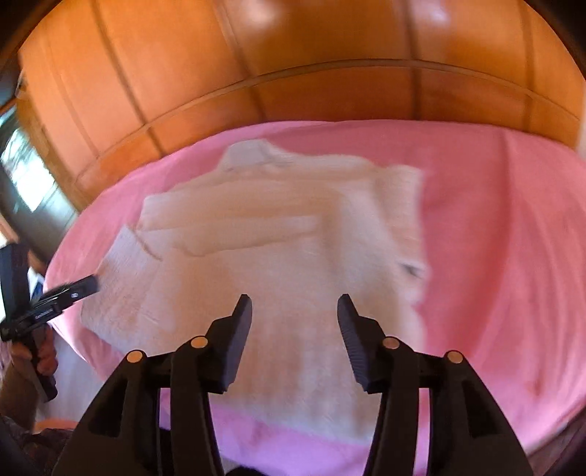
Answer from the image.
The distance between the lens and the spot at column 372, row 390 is 2.5 inches.
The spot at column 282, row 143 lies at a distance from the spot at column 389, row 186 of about 10.6 inches.
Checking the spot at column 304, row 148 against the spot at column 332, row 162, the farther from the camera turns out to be the spot at column 304, row 148.
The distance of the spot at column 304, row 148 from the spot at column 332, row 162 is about 4.6 inches.
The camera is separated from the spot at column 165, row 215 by 13.9 inches.
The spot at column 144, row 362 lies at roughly 2.4 inches from the camera.
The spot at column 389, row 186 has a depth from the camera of 11.0 inches.
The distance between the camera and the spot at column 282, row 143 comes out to 17.8 inches.
